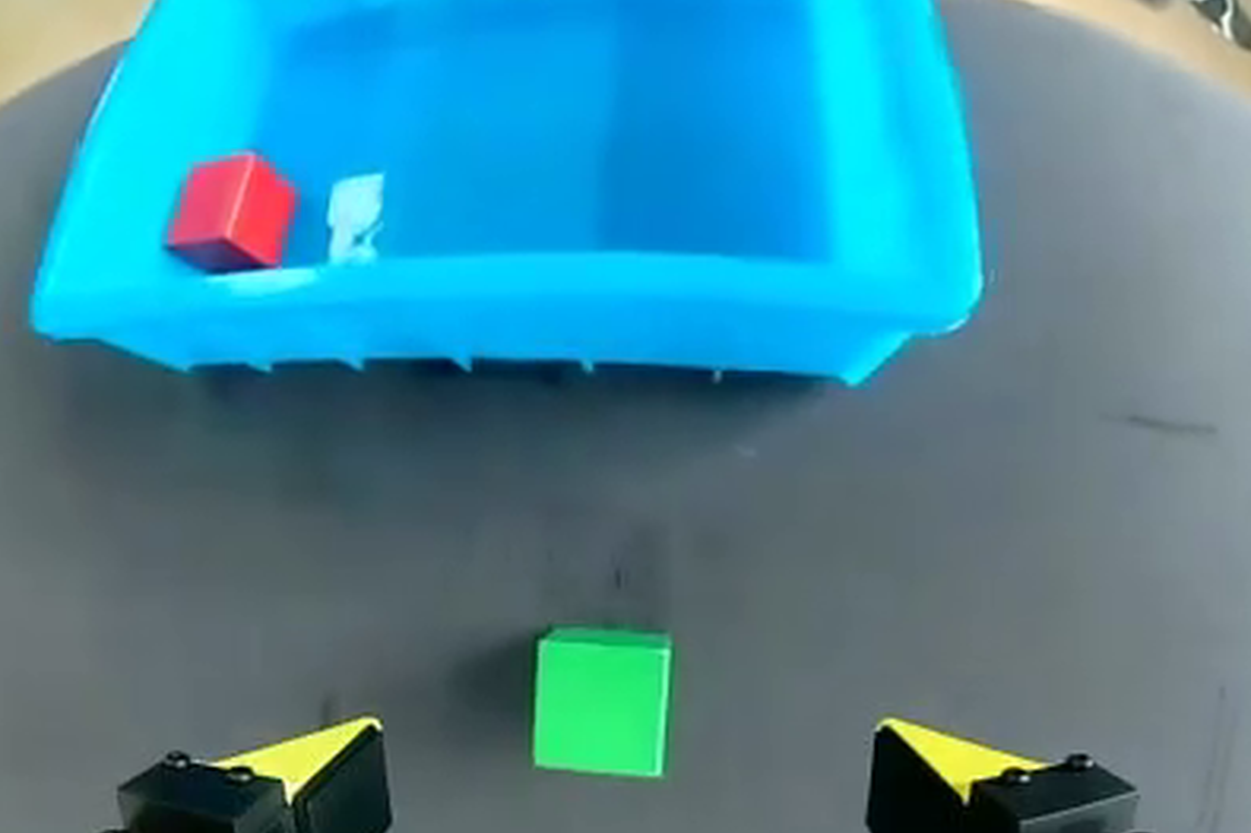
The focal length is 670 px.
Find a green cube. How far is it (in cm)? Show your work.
Pixel: (600, 701)
Edge pixels: (533, 699), (669, 706)
Size in pixels = √((669 - 533)² + (706 - 699)²) = 136 px
Real size ≈ 3.0 cm
Distance = focal length × real size / size in pixels = 670 × 3.0 / 136 = 14.8 cm
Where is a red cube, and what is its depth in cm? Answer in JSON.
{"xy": [229, 207], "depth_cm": 15.5}
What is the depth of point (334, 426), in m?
0.180
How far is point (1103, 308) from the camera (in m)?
0.175
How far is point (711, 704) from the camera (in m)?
0.169
